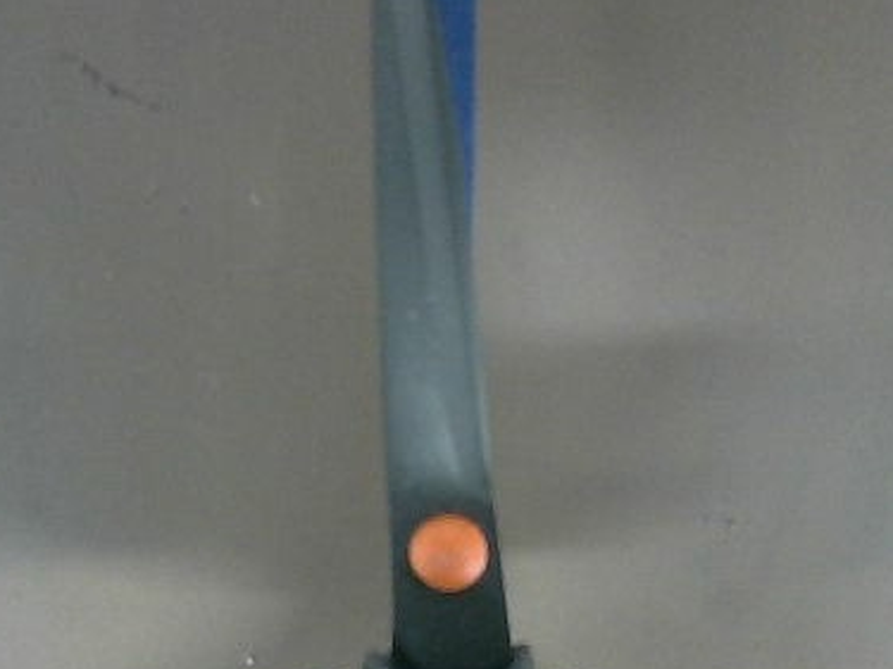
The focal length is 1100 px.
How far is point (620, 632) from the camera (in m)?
0.203
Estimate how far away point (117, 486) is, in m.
0.197
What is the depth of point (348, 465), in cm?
19.4
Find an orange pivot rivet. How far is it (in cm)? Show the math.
Location: (446, 548)
Edges: (408, 553), (489, 553)
Apparent size = 489 − 408 = 81 px
Physical size ≈ 1.0 cm
Distance = focal length × physical size / apparent size = 1100 × 1.0 / 81 = 13.6 cm
